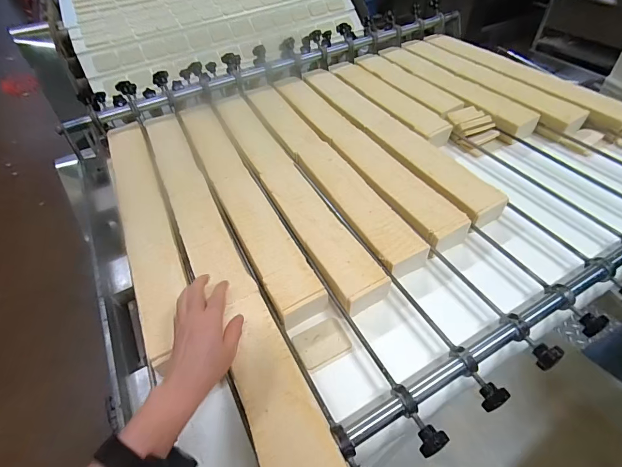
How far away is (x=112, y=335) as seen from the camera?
538 mm

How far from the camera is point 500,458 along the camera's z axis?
90.7 centimetres

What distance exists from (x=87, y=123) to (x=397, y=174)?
28.58 inches

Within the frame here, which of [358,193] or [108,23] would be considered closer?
[358,193]

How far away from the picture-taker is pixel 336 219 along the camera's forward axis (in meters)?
0.614

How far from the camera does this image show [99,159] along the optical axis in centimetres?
98.4

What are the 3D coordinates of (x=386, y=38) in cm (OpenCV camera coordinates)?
(23.1, -59.5, 105.6)

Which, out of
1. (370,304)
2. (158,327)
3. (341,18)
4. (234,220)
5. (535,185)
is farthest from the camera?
(341,18)

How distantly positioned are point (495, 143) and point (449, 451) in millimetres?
796

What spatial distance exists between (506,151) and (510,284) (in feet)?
1.249

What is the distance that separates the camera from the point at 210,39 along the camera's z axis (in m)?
1.337

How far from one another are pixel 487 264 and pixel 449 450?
24.01 inches

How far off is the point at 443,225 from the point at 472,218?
64mm

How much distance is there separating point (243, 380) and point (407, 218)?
378 millimetres

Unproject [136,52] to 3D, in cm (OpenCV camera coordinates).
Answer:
(-62.3, -64.7, 123.8)

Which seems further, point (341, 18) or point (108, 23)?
point (341, 18)

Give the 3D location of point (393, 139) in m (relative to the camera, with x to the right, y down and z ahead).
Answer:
(0.183, -0.208, 0.764)

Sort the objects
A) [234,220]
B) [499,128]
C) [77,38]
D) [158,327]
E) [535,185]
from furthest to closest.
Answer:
[77,38] → [499,128] → [535,185] → [234,220] → [158,327]

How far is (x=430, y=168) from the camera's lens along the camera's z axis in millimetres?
703

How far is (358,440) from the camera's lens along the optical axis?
0.404 meters

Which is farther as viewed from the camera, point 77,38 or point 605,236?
point 77,38

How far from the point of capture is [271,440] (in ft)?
1.192

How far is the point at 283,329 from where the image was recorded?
510 millimetres
